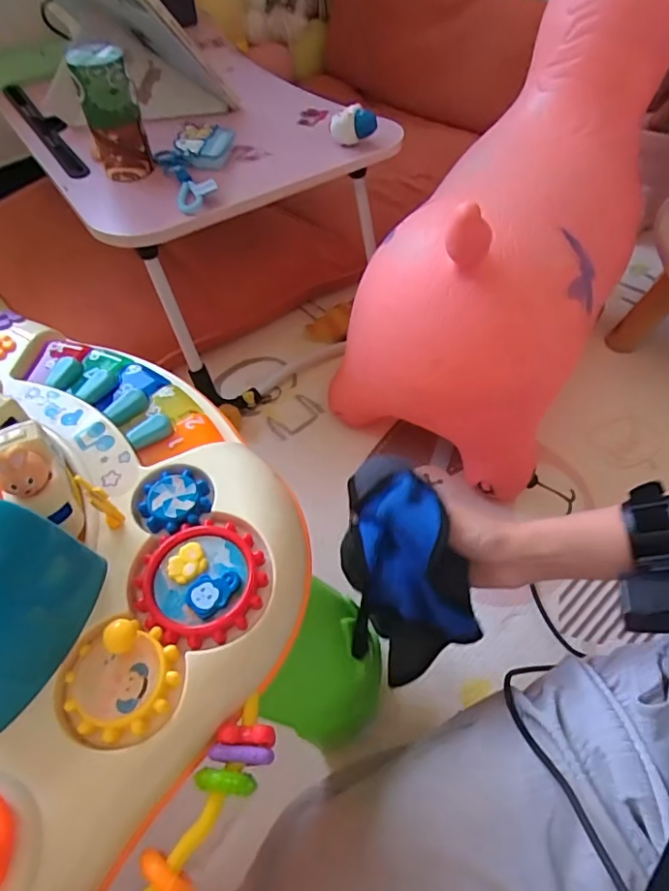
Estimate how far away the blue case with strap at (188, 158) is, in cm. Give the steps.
Endpoints: (230, 129), (184, 214)
True size ≈ 10.7 cm
Size in pixels = √((230 − 184)² + (214 − 129)²) = 97 px
Focal length ≈ 540 px
Depth = focal length × true size ÷ size in pixels = 540 × 10.7 ÷ 97 = 59.6 cm
